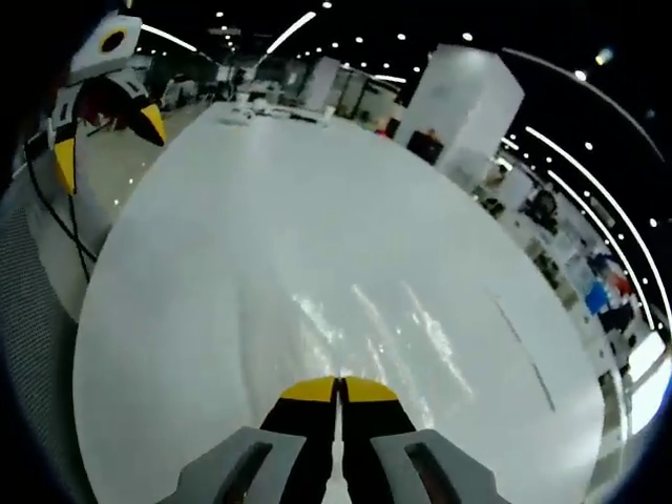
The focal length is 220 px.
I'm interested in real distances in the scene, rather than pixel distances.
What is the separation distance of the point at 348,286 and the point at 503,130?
329.0cm

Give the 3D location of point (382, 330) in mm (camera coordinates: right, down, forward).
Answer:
(46, 62, 213)

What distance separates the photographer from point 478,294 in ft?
1.056

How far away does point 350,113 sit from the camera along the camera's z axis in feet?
13.729

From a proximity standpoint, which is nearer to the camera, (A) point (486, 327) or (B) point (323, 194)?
(A) point (486, 327)

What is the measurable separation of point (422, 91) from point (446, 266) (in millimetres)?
2918

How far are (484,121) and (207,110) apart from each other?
108.18 inches

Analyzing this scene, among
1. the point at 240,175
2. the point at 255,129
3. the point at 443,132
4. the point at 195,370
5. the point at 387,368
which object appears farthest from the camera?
the point at 443,132

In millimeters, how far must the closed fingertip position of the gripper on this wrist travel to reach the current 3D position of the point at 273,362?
70

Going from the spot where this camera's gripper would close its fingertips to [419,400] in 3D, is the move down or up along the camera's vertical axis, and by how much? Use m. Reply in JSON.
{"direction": "down", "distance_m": 0.066}

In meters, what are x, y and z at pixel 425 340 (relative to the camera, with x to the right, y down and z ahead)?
(0.097, 0.079, 0.220)

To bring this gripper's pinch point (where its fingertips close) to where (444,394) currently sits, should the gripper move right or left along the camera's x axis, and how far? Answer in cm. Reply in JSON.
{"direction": "right", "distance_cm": 9.6}

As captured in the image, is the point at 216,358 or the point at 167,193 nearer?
the point at 216,358

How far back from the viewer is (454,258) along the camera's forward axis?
1.225 ft

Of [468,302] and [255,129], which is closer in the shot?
[468,302]

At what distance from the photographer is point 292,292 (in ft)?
0.691

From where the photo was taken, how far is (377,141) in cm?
103.2

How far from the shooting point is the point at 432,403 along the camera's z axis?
16.7 centimetres

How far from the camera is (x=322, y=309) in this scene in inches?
8.20

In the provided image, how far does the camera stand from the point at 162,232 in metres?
0.200

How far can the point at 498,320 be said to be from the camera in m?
0.292

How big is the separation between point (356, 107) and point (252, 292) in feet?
17.564

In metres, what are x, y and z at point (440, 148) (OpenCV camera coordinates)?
(1.170, -1.352, 2.052)

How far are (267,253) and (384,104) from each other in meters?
5.095

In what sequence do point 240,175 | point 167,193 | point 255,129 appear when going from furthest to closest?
point 255,129 → point 240,175 → point 167,193

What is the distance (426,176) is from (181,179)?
2.769 ft

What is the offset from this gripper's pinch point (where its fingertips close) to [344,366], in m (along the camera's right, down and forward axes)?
(-0.005, 0.028, 0.046)
